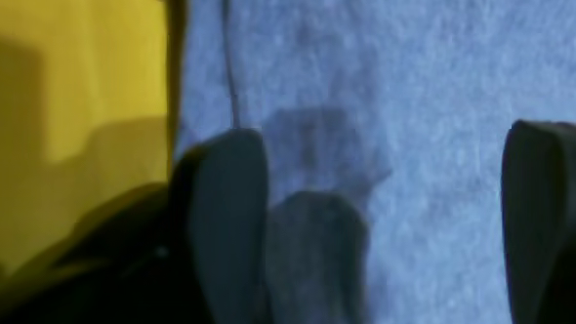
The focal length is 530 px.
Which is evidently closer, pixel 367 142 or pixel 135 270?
pixel 135 270

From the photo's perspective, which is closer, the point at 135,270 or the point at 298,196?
the point at 135,270

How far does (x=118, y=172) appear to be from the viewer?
0.527 ft

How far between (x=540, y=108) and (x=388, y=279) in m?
0.106

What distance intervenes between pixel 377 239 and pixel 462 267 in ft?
0.124

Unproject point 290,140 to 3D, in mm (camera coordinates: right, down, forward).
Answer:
(2, -7, 173)

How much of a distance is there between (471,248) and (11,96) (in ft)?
0.494

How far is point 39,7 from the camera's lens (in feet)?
0.544

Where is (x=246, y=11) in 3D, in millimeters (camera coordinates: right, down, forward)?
(-11, -46, 174)

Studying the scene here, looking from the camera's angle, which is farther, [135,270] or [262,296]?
[262,296]

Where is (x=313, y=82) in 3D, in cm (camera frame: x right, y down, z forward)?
(0.9, -2.6, 17.8)

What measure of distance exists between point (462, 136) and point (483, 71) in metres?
0.031

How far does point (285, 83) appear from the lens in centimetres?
17.5

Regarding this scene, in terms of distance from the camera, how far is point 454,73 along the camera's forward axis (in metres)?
0.199

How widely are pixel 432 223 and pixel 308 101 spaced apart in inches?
2.42

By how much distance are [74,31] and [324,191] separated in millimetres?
84

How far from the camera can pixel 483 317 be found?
0.186m

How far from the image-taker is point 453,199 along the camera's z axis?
0.619ft

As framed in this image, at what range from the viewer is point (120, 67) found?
0.168m

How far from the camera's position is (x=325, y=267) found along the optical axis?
0.168 metres

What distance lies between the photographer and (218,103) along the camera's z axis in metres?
0.168
